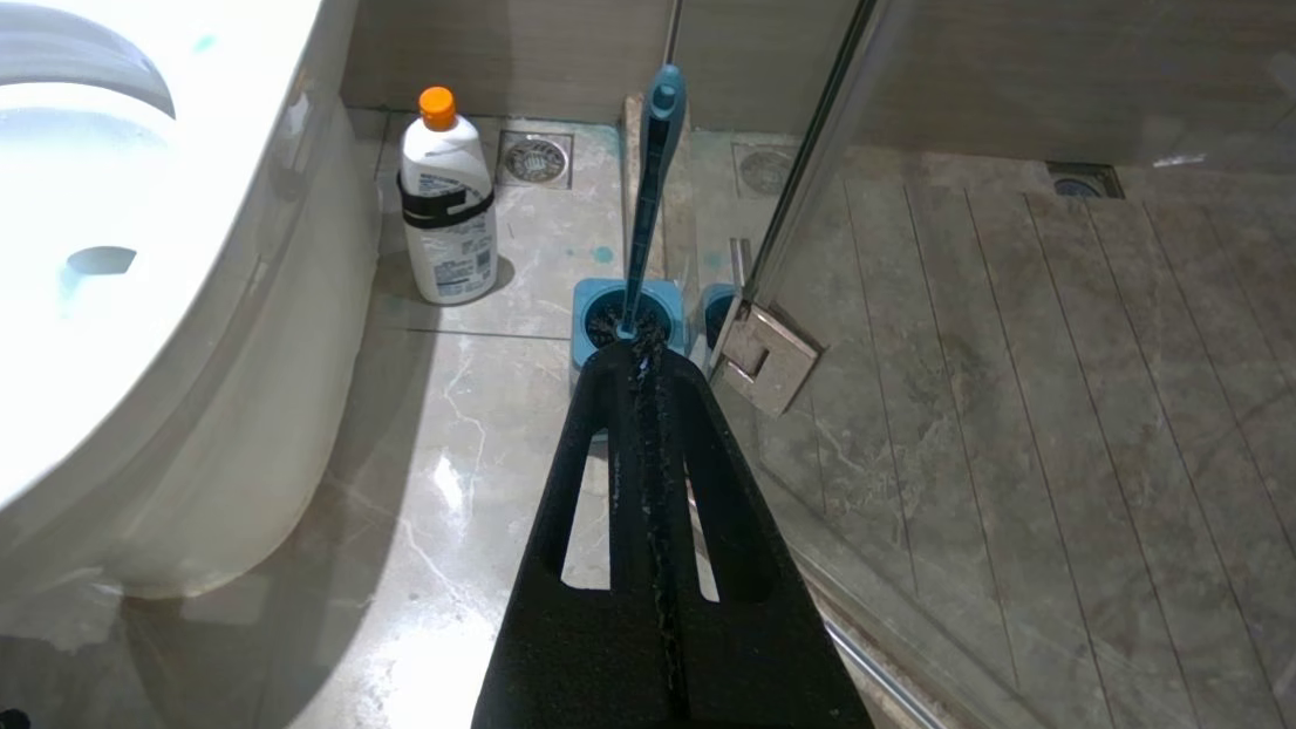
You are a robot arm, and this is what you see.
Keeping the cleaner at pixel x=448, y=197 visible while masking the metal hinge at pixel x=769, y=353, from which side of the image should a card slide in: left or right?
Right.
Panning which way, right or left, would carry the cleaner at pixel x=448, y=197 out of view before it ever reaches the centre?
Right.
